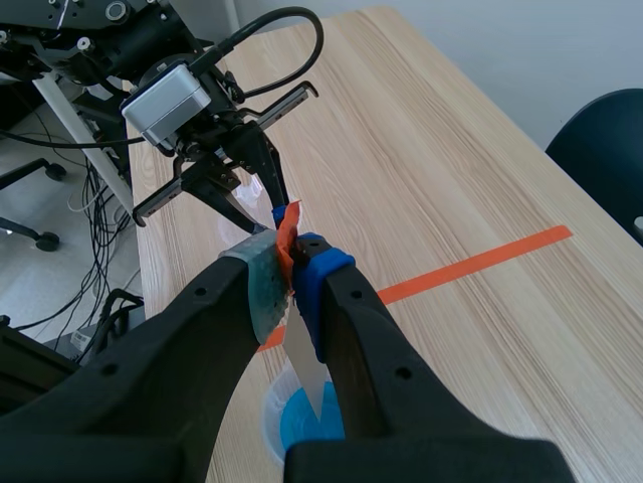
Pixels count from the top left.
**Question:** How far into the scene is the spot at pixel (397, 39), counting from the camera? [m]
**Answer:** Estimated at 0.781 m.

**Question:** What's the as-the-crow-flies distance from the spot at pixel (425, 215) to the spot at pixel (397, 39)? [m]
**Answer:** Around 0.446 m, point to point.

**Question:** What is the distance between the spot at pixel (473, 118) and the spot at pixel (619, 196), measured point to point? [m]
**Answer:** 0.246 m or so.

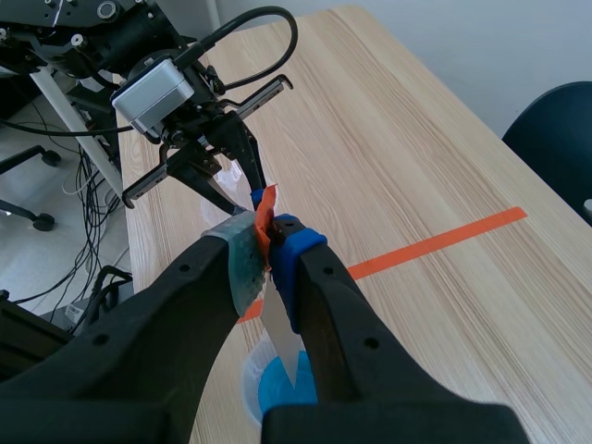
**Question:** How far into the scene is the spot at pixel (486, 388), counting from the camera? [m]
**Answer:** Estimated at 0.379 m.

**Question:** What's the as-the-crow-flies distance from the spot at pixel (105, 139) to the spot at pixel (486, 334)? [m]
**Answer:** Around 1.365 m, point to point.

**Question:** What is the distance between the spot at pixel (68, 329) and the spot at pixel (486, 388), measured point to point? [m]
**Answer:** 0.693 m or so.

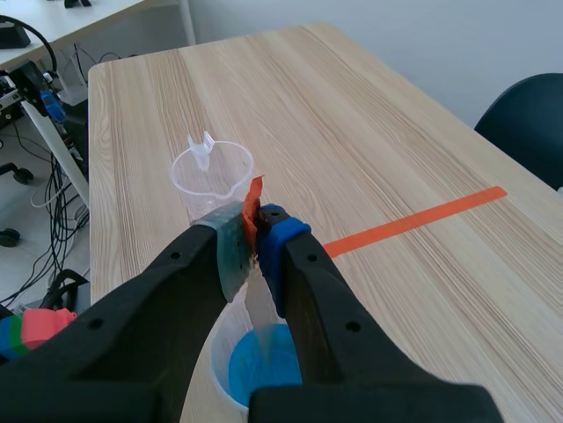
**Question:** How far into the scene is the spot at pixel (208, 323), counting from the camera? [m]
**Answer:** Estimated at 0.100 m.

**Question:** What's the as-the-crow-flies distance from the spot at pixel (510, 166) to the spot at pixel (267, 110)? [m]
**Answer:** Around 0.398 m, point to point.

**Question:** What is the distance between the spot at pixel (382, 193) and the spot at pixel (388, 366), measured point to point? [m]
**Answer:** 0.430 m or so.

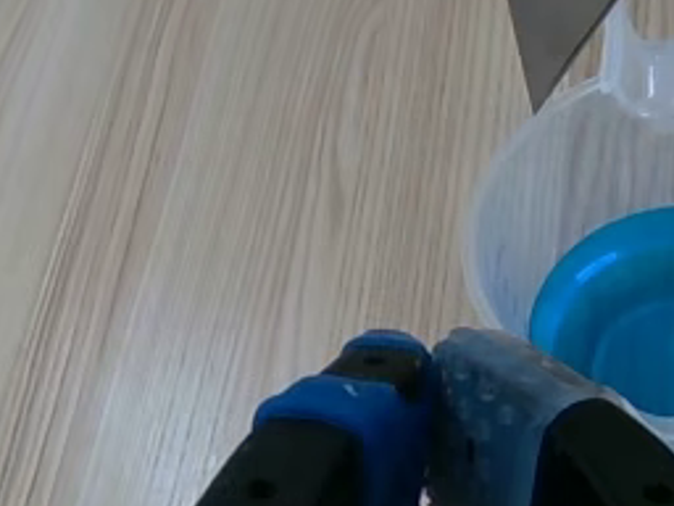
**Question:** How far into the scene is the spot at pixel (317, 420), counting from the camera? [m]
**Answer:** Estimated at 0.104 m.

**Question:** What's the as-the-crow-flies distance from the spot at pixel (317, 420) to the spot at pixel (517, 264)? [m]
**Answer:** Around 0.181 m, point to point.

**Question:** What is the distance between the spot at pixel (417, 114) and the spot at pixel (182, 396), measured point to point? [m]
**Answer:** 0.135 m or so.

